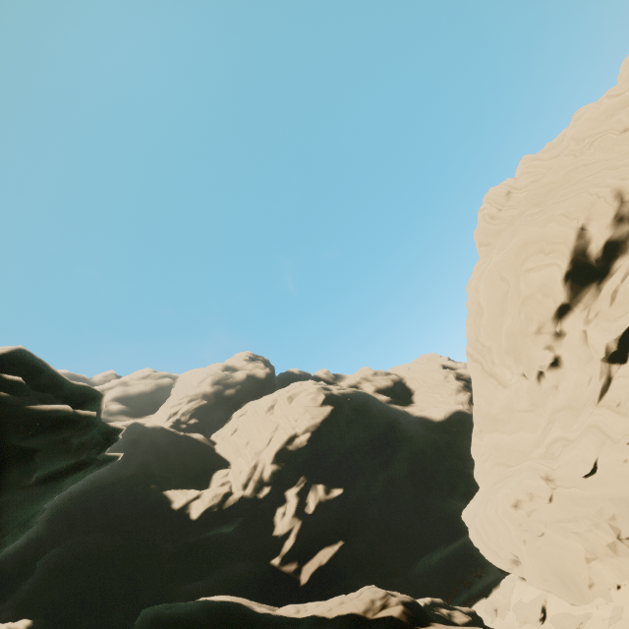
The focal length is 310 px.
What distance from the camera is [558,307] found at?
22.2 metres

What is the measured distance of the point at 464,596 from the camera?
129ft

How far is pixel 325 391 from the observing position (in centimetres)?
6144

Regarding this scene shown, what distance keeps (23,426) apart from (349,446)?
53.8 metres

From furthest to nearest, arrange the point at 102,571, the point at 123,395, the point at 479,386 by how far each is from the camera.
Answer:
the point at 123,395
the point at 102,571
the point at 479,386

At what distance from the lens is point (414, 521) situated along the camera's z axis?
46719 mm

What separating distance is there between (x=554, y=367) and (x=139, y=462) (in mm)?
60878

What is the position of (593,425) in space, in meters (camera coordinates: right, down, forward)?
(17.64, 7.00, 19.91)

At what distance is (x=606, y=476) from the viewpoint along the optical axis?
18766 mm

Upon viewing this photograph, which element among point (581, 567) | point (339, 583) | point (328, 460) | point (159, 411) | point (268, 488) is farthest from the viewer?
point (159, 411)

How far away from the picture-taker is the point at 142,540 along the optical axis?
39500mm

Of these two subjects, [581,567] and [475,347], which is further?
[475,347]

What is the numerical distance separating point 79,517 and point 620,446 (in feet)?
190

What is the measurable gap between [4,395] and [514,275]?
29.9 meters

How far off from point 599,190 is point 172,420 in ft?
227

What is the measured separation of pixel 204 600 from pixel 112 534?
3682 cm

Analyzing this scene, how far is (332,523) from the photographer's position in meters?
44.0

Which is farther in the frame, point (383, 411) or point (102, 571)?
point (383, 411)

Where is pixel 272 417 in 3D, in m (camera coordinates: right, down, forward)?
(-7.74, 19.02, 58.25)

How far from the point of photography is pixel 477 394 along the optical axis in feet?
96.5

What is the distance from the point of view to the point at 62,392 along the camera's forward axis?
11219 mm

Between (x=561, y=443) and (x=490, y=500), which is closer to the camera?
(x=561, y=443)

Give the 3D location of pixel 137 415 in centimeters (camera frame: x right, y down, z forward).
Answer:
(-4054, 2302, 7188)
